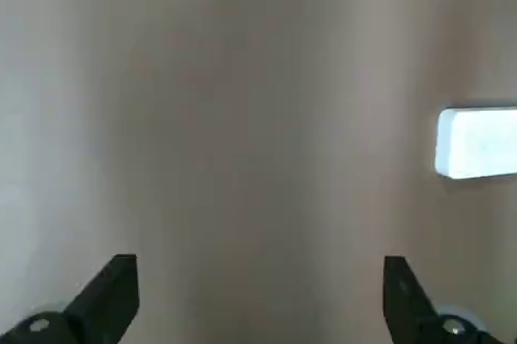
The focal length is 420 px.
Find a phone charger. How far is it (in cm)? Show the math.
Position in the image: (482, 141)
Endpoints: (495, 109), (496, 175)
Span in pixels = √((496 − 495)² + (175 − 109)²) = 66 px
Real span ≈ 8.7 cm
Depth = focal length × real span / span in pixels = 420 × 8.7 / 66 = 55.4 cm
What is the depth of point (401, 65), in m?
0.50
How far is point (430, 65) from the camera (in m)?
0.52
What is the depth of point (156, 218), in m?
0.42
